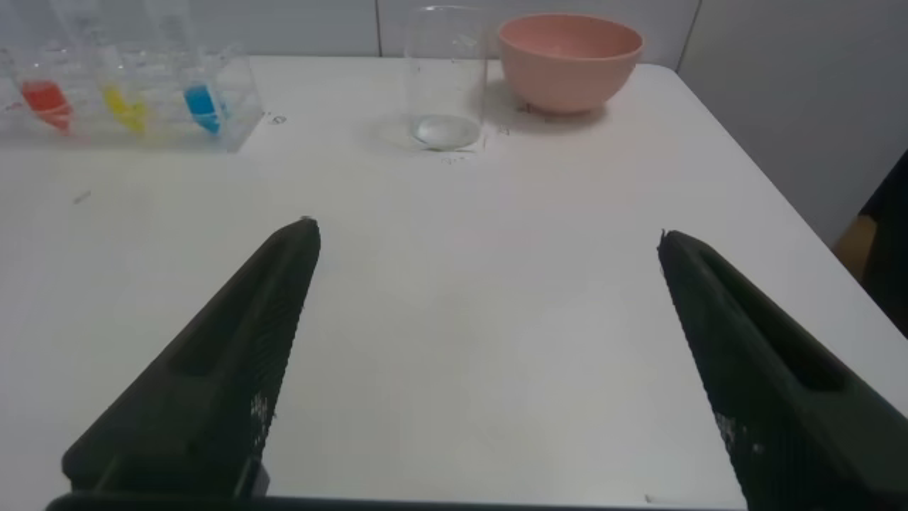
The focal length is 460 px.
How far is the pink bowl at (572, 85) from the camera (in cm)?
43.3
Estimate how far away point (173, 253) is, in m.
0.326
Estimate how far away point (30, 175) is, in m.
0.404
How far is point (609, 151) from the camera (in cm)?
43.9
